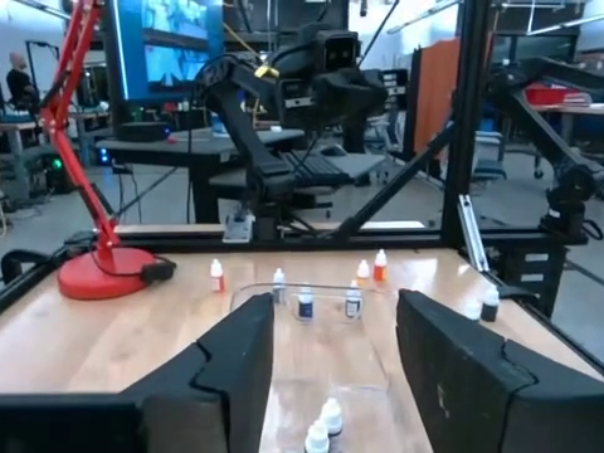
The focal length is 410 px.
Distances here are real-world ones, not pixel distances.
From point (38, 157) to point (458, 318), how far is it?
466.4cm

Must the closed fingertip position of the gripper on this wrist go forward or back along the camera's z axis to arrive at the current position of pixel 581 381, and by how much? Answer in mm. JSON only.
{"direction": "back", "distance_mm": 49}

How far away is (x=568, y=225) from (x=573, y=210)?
0.030m

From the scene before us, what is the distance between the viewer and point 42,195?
410.1 cm

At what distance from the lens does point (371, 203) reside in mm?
765

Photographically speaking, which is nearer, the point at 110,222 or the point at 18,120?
the point at 110,222

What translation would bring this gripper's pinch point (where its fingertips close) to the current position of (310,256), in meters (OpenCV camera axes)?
(0.006, 0.033, 0.626)

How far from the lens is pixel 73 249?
0.680 m

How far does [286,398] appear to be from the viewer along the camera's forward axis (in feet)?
1.301

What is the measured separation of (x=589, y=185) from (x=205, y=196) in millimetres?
873

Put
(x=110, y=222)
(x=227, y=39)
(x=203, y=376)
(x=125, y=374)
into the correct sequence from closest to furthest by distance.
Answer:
(x=203, y=376)
(x=125, y=374)
(x=110, y=222)
(x=227, y=39)

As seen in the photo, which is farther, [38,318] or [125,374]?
[38,318]

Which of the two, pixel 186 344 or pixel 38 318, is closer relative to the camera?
pixel 186 344

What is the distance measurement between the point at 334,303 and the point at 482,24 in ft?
1.680

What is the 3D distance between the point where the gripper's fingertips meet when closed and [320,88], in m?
0.434

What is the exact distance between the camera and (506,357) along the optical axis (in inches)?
2.64

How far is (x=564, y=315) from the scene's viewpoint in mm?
2089

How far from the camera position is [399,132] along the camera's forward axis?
15.957 ft

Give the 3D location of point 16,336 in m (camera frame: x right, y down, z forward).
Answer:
(-0.346, 0.134, 0.482)

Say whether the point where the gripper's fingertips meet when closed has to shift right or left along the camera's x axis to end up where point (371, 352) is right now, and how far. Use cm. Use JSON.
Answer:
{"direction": "right", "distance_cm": 7.2}

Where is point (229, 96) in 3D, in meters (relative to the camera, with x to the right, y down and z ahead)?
(-0.142, -0.254, 0.794)

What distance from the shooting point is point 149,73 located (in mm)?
1191

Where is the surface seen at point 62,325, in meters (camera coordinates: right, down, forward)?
(-0.305, 0.126, 0.507)

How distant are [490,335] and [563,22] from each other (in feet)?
19.548

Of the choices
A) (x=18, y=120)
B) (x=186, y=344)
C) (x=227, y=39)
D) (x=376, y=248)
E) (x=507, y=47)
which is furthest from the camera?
(x=507, y=47)

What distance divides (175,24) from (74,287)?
3.350 ft

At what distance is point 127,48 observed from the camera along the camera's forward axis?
1099mm
